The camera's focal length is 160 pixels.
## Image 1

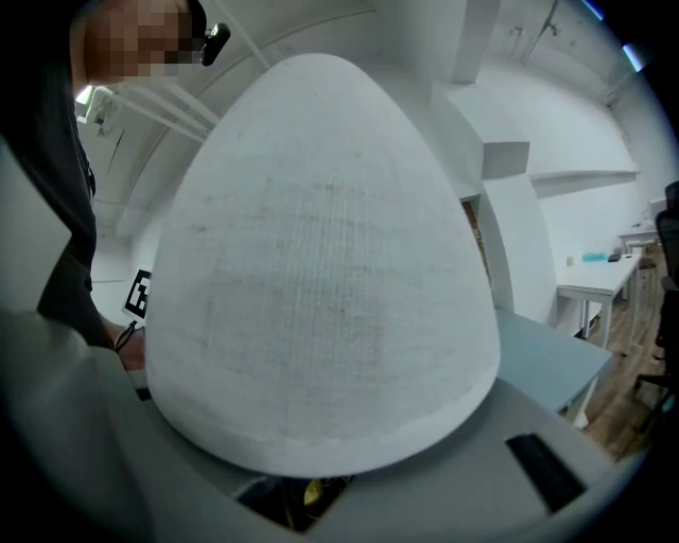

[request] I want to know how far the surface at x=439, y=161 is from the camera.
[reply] around 76.8 cm
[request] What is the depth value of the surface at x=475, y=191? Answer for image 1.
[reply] around 71.7 cm
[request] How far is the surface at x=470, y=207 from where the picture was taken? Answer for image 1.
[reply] around 83.6 cm
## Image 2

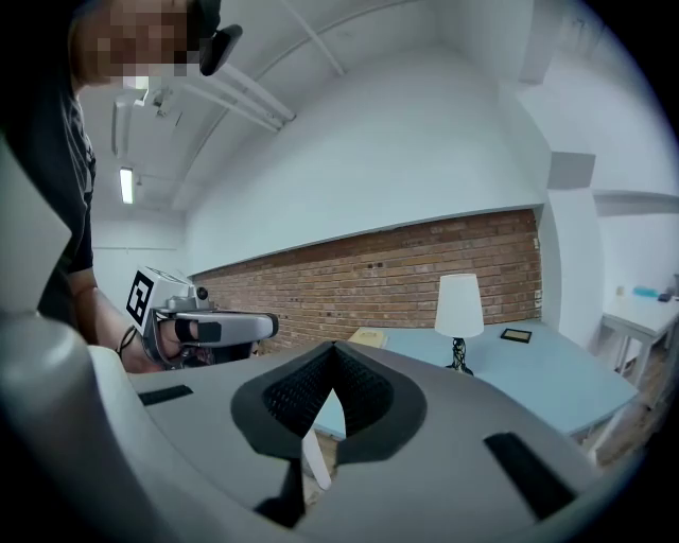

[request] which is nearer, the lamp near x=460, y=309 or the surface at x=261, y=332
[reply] the surface at x=261, y=332
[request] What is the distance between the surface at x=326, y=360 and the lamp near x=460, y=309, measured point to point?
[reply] around 49.3 cm
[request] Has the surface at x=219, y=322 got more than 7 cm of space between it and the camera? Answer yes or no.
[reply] yes
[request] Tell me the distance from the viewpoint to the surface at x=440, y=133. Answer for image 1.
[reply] around 75.1 cm
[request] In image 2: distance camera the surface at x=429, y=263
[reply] around 93.4 cm
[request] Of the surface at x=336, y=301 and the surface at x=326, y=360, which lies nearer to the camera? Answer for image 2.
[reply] the surface at x=326, y=360
